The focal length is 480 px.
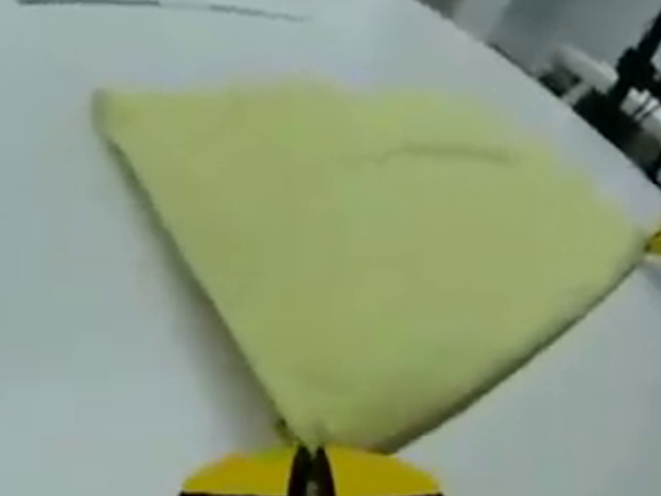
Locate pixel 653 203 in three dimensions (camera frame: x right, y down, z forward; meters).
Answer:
(0.411, -0.057, 0.503)

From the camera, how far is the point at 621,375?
21.9cm

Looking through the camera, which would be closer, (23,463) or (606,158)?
(23,463)

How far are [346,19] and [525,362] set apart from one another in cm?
46.3

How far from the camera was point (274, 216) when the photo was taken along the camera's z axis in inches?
7.92

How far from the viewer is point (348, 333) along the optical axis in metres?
0.167

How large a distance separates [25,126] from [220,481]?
0.193 meters

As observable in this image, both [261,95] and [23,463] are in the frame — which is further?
[261,95]

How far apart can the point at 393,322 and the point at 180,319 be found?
0.259 ft

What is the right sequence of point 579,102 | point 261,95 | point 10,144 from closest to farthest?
1. point 10,144
2. point 261,95
3. point 579,102

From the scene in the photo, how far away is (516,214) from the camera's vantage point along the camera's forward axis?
28.5cm

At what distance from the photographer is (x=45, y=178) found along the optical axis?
6.74 inches

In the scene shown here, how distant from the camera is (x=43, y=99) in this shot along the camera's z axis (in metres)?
0.209

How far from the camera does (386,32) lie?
538mm

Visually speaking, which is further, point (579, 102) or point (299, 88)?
point (579, 102)

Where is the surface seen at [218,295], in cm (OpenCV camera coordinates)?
(-3.9, 1.6, 16.2)

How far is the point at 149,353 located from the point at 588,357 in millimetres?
209

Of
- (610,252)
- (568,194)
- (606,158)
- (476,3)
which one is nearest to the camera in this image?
(610,252)

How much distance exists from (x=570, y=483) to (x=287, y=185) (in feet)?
0.596

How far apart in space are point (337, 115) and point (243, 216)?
0.128 metres

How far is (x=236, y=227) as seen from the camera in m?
0.189

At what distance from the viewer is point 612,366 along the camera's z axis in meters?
0.222

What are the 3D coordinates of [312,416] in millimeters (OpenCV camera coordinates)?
(-5, 51, 138)
